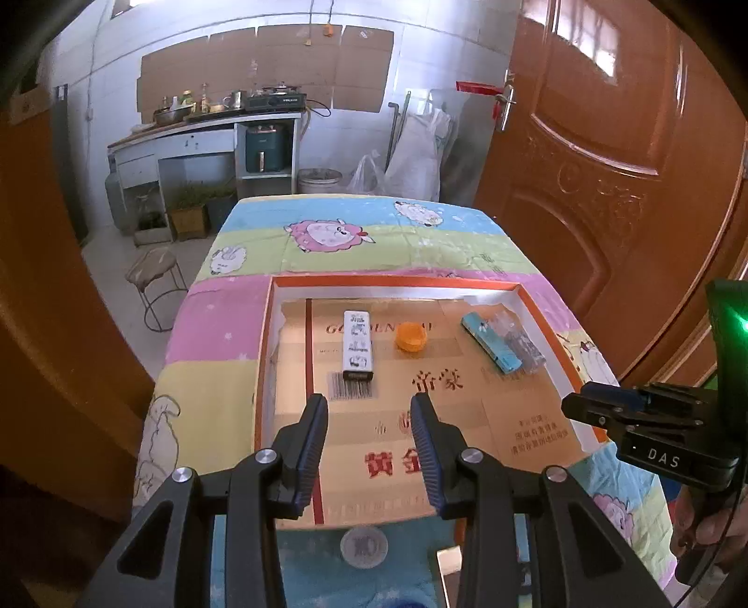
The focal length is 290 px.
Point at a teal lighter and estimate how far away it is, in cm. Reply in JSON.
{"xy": [491, 343], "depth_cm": 27.9}
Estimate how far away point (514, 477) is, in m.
0.070
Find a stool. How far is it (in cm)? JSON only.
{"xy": [157, 276], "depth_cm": 87.5}
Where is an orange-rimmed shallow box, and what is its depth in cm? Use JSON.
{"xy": [267, 337], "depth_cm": 23.6}
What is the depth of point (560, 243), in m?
0.629
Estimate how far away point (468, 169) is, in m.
1.338
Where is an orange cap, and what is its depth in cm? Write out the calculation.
Location: (412, 336)
Edges: (394, 337), (427, 337)
Apparent size = 427 − 394 = 33 px
Real size ≈ 3.2 cm
Depth = focal length × real size / apparent size = 290 × 3.2 / 33 = 28.1 cm
